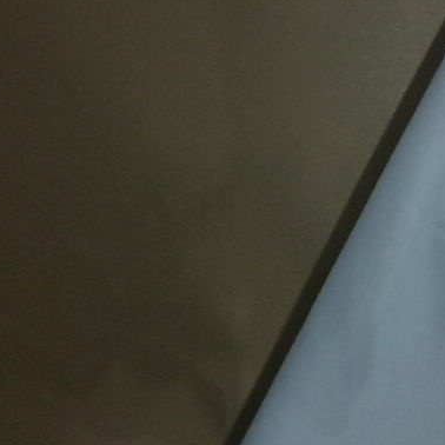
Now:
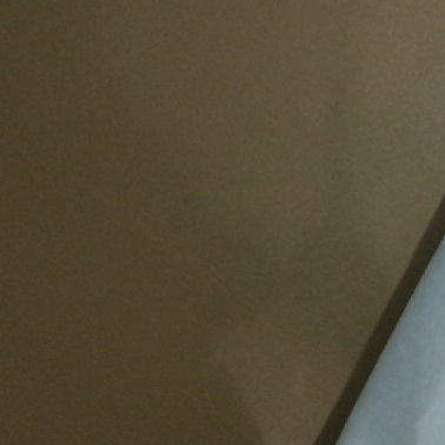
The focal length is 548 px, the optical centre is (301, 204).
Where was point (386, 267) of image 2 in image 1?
[254, 352]
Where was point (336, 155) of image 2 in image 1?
[204, 254]
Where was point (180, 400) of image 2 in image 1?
out of view
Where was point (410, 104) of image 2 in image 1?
[274, 202]
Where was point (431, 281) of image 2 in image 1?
[297, 361]
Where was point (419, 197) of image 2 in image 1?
[284, 285]
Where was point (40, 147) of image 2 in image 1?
out of view
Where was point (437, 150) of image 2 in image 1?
[300, 242]
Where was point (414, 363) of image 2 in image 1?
[282, 437]
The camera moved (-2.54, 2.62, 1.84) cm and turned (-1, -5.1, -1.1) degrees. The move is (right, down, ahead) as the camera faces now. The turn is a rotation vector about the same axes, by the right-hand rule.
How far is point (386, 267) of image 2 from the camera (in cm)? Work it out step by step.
Same point in image 1: (254, 352)
Lens distortion: small
With the camera's turn undone = (254, 352) rotated by (1, 5.1, 1.1) degrees = (300, 341)
Disparity in x = 300 - 386 = -86 px
Pixels from centre = 300 - 301 = -1 px
Depth = (focal length * move right - pixels from centre * move ahead) / disparity = (548 * (-2.54) - (-1) * 1.84) / (-86) = (-1391.92 - (-1.84)) / (-86) = -1390.08 / (-86) = 16.2 cm
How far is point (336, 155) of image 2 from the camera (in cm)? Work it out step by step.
Same point in image 1: (204, 254)
Lens distortion: small
With the camera's turn undone = (204, 254) rotated by (1, 5.1, 1.1) degrees = (253, 242)
Disparity in y = 242 - 155 = 87 px
Pixels from centre = 242 - 204 = 38 px
Depth = (focal length * move down - pixels from centre * move ahead) / disparity = (548 * 2.62 - 38 * 1.84) / 87 = (1435.76 - 69.92) / 87 = 1365.84 / 87 = 15.7 cm
